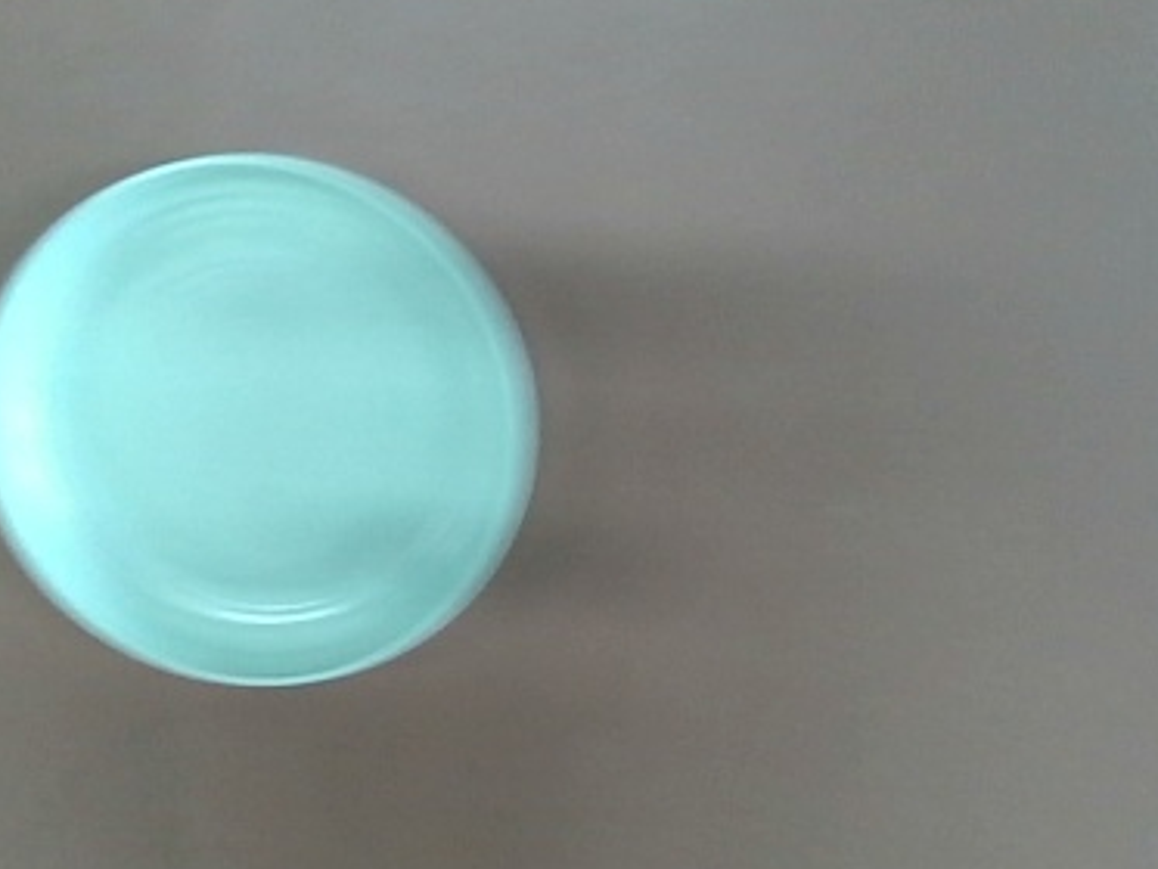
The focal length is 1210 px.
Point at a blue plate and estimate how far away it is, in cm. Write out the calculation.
Location: (259, 420)
Endpoints: (254, 156), (254, 684)
Apparent size = 684 − 156 = 528 px
True size ≈ 19.7 cm
Distance = focal length × true size / apparent size = 1210 × 19.7 / 528 = 45.1 cm
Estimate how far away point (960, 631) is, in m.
0.475
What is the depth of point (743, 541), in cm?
46.7
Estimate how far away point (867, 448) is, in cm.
45.3
